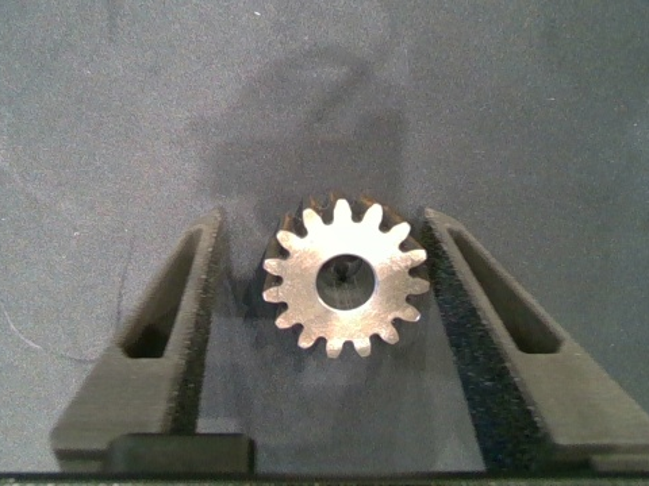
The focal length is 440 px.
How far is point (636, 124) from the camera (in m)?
0.122
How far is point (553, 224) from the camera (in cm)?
13.0
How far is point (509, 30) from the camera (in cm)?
11.8
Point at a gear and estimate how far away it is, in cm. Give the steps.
Pixel: (342, 282)
Opposite edges: (270, 274), (425, 281)
Apparent span = √((425 − 270)² + (281 − 274)²) = 155 px
True span ≈ 3.9 cm
Distance = focal length × true span ÷ apparent span = 440 × 3.9 ÷ 155 = 11.1 cm
